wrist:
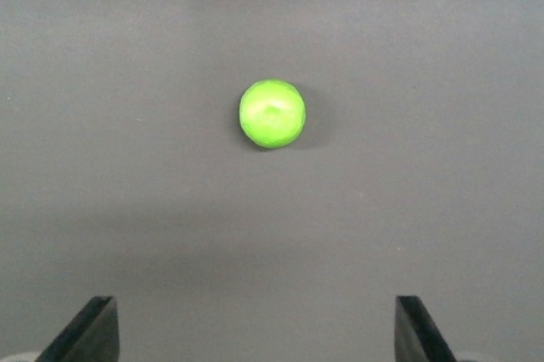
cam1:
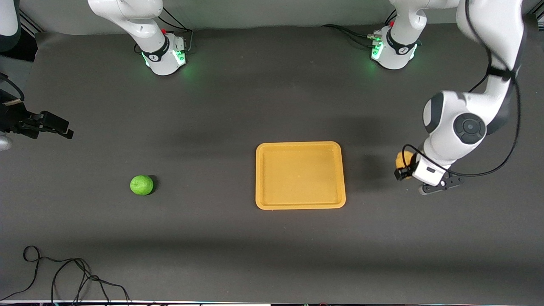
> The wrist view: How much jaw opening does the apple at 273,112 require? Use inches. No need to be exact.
3 inches
